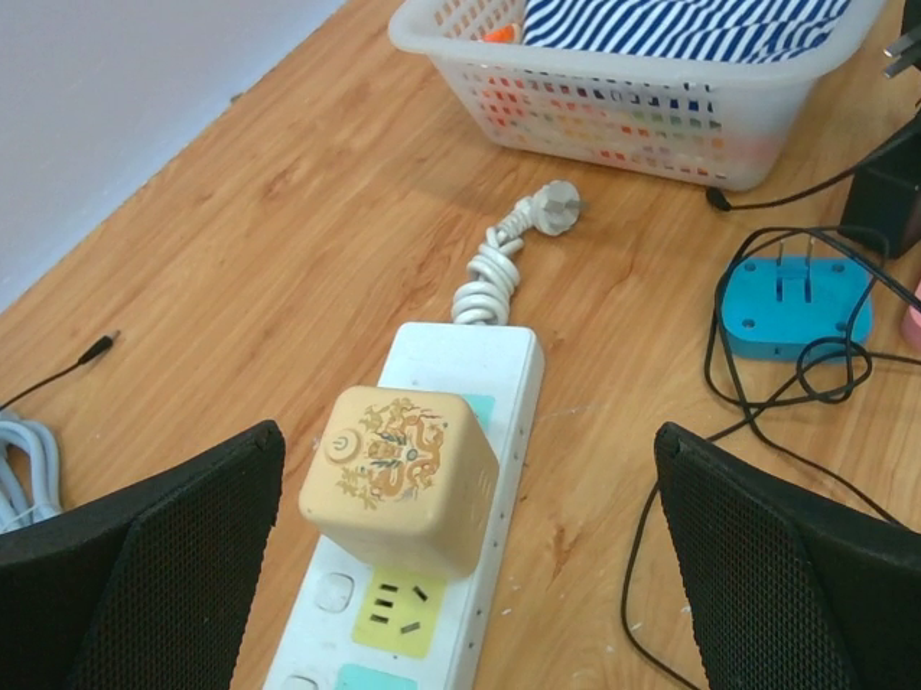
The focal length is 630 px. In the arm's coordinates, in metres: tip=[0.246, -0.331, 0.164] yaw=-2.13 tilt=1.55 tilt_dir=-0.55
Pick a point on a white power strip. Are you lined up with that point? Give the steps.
White power strip: pixel (478, 361)
Spot straight below the gripper: (571, 612)
Offset right in the picture ≈ -0.031 m
Offset up in the picture ≈ 0.113 m
Picture right, in the arm's axes = (cos(yaw), sin(yaw)) = (cos(-2.13), sin(-2.13)) = (-0.531, -0.848)
Picture up, in the arm's axes = (-sin(yaw), cos(yaw)) = (0.848, -0.531)
Move = offset right × picture right + offset up × picture up = -0.031 × (-0.531, -0.848) + 0.113 × (0.848, -0.531) = (0.112, -0.034) m
Goal = tip + move = (0.246, -0.331) + (0.112, -0.034) = (0.358, -0.365) m
Length of the move = √(0.112² + (-0.034)²) = 0.117 m
Lined up (within 0.02 m)? 0.117 ≥ 0.02, so no
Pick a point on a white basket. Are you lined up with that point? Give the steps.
White basket: pixel (673, 119)
Spot straight below the gripper: (571, 612)
Offset right in the picture ≈ 0.085 m
Offset up in the picture ≈ 0.222 m
Picture right, in the arm's axes = (cos(yaw), sin(yaw)) = (cos(-2.13), sin(-2.13)) = (-0.531, -0.848)
Picture up, in the arm's axes = (-sin(yaw), cos(yaw)) = (0.848, -0.531)
Move = offset right × picture right + offset up × picture up = 0.085 × (-0.531, -0.848) + 0.222 × (0.848, -0.531) = (0.143, -0.190) m
Goal = tip + move = (0.246, -0.331) + (0.143, -0.190) = (0.389, -0.521) m
Length of the move = √(0.143² + (-0.190)²) = 0.238 m
Lined up (within 0.02 m)? 0.238 ≥ 0.02, so no
